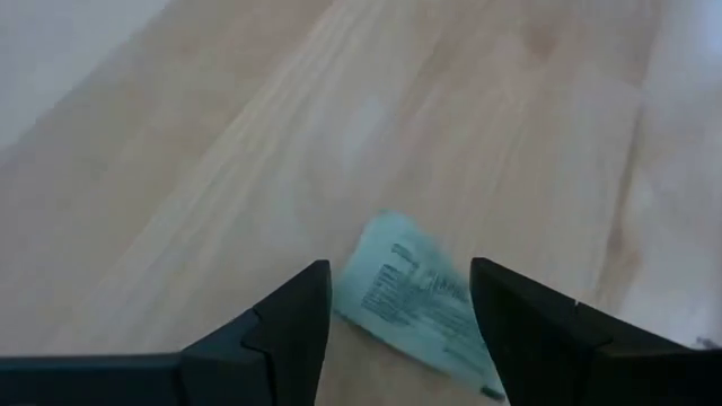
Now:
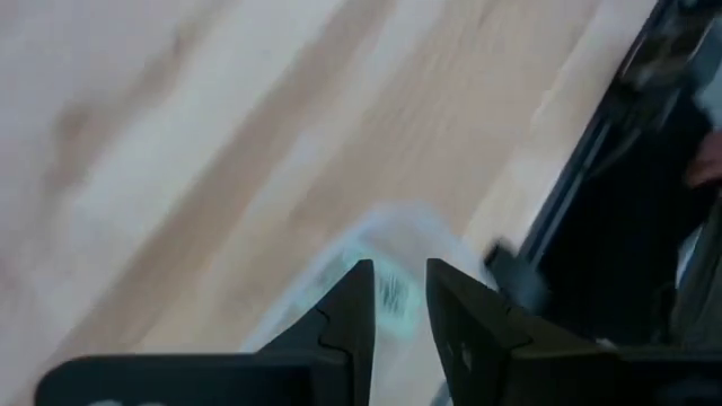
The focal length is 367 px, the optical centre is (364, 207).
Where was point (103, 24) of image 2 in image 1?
out of view
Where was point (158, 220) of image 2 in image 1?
out of view
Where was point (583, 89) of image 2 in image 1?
out of view
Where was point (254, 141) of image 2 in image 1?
out of view
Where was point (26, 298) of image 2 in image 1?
out of view
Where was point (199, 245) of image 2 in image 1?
out of view
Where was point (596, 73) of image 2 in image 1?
out of view
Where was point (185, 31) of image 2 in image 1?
out of view
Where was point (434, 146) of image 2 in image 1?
out of view
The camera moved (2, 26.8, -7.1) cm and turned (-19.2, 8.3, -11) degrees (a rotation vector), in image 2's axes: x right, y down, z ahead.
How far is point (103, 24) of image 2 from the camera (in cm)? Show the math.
Same point in image 1: out of view, so can't triangulate
Depth by eye: about 16.0 cm
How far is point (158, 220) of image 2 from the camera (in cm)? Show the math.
Same point in image 1: out of view, so can't triangulate
Depth by eye: about 17.0 cm
